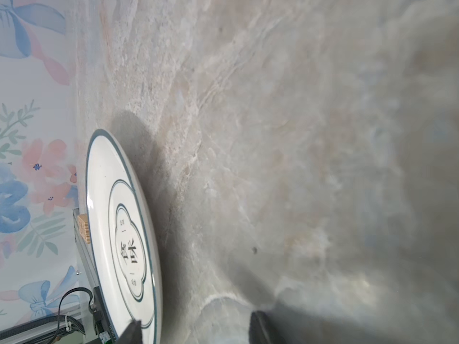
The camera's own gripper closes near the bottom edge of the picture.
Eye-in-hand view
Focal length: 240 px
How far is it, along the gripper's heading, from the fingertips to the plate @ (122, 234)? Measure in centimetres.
The plate @ (122, 234) is 11.4 centimetres ahead.
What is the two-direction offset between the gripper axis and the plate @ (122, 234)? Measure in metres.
The gripper should go 0.069 metres left and 0.034 metres down.
